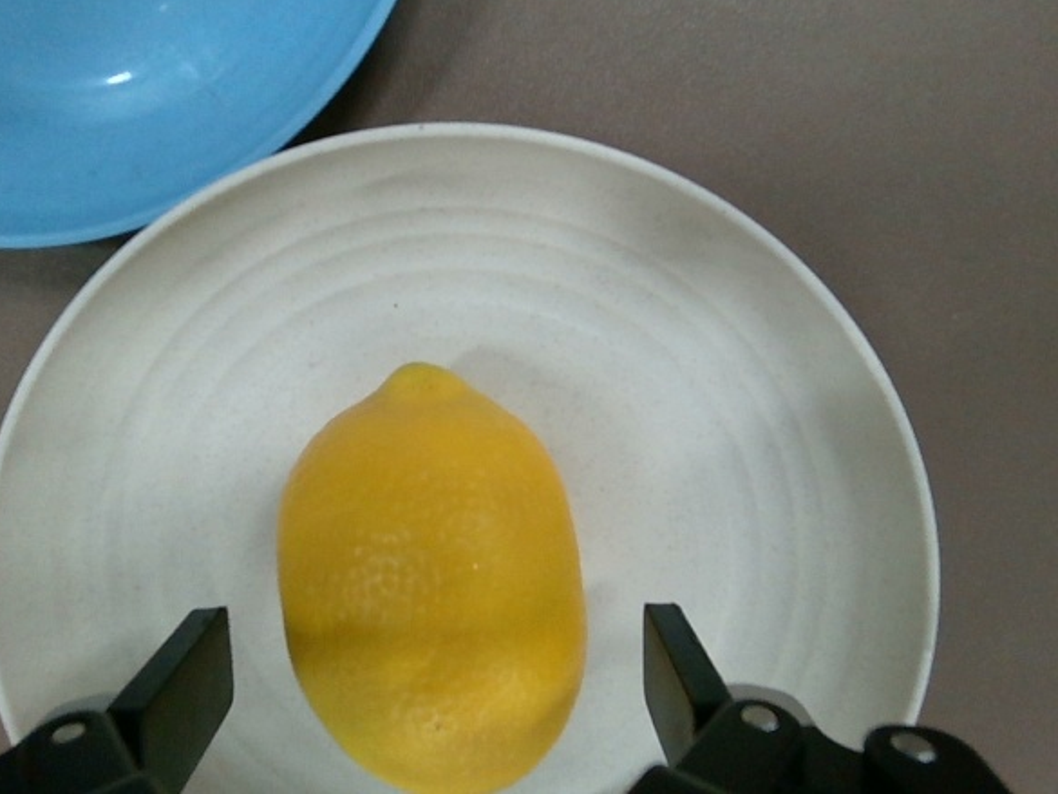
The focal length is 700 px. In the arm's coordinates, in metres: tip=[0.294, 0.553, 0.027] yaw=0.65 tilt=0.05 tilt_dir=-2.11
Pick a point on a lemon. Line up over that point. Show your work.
Lemon: pixel (433, 590)
Where the gripper would land: (437, 617)
Error right in the image ≈ 0.003 m
Error up in the image ≈ 0.024 m
Image right, in the arm's axes = (cos(yaw), sin(yaw)) = (cos(0.65), sin(0.65)) = (0.796, 0.605)
Image up, in the arm's axes = (-sin(yaw), cos(yaw)) = (-0.605, 0.796)
Move = error right * image right + error up * image up = 0.003 * (0.796, 0.605) + 0.024 * (-0.605, 0.796) = (-0.012, 0.021) m
Target = tip + move = (0.294, 0.553) + (-0.012, 0.021) = (0.282, 0.574) m
Length of the move = sqrt((-0.012)^2 + 0.021^2) = 0.024 m
Already lined up (within 0.02 m)? 0.024 >= 0.02, so no
